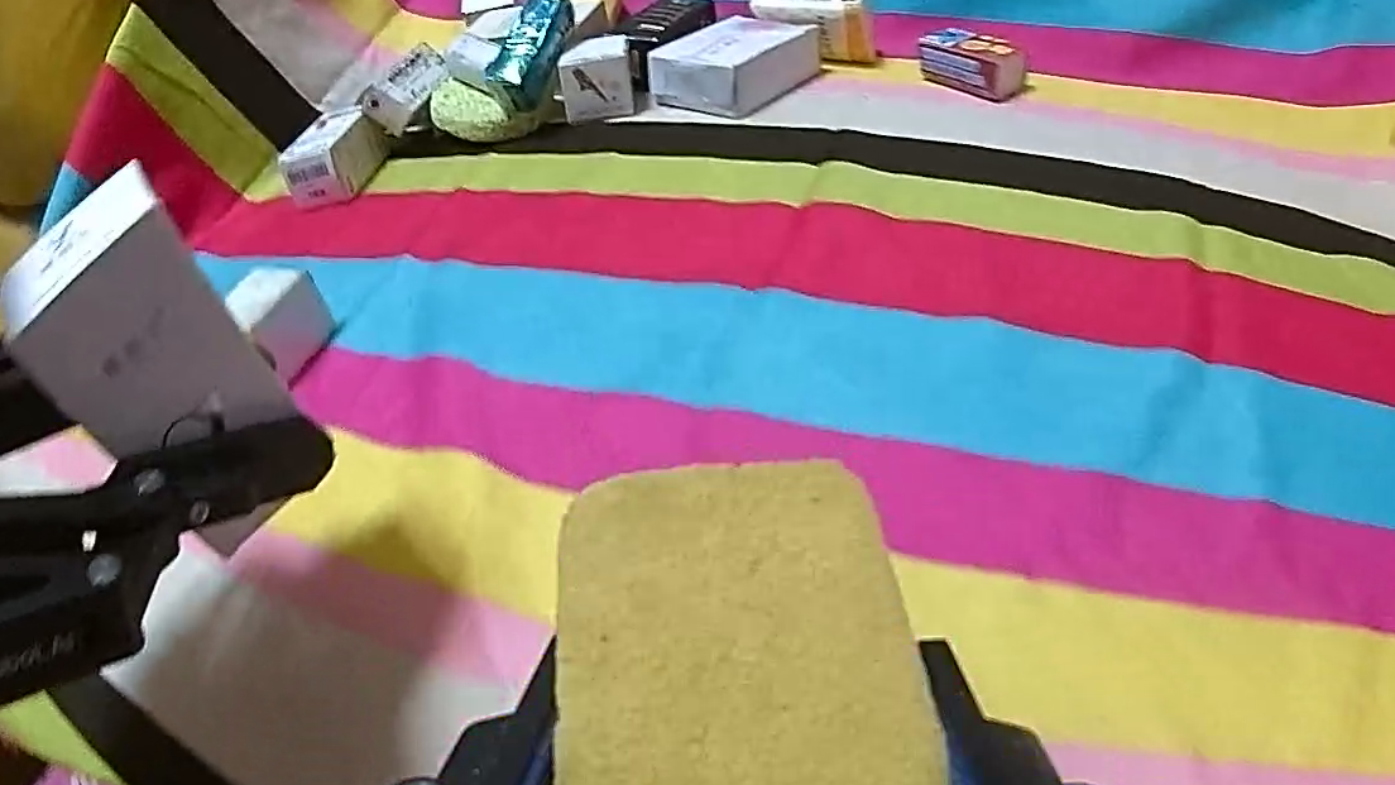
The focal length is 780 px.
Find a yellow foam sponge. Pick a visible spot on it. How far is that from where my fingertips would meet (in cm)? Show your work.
Where the fingertips would meet: pixel (757, 670), depth ≈ 12.9 cm
Yellow foam sponge: pixel (751, 745), depth ≈ 8.8 cm
Ahead = object depth - fingertip depth = 8.8 - 12.9 = -4.1 cm
Right of the fingertips ≈ -0.1 cm
Down from the fingertips ≈ -0.2 cm
Total distance = √(ahead² + right² + down²) = √((-4.1)² + (-0.1)² + (-0.2)²) = 4.1 cm
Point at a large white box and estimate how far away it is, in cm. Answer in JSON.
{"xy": [111, 316], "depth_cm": 10.7}
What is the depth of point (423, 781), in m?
0.078
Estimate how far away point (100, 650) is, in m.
0.093
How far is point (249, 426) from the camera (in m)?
0.147
